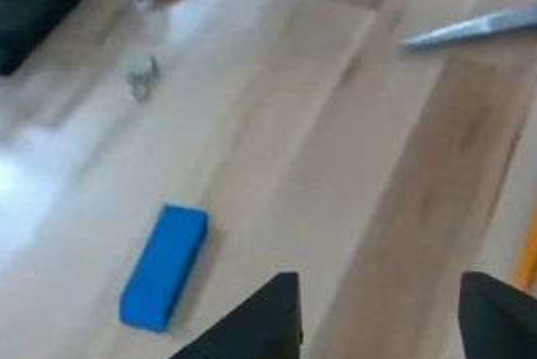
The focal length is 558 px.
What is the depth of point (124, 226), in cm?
23.6
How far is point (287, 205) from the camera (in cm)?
23.1
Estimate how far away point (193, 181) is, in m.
0.24
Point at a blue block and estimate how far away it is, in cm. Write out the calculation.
Position in the image: (162, 263)
Edges: (137, 326), (188, 206)
Size in pixels = √((188 − 137)² + (326 − 206)²) = 130 px
Real size ≈ 5.1 cm
Depth = focal length × real size ÷ size in pixels = 558 × 5.1 ÷ 130 = 21.9 cm
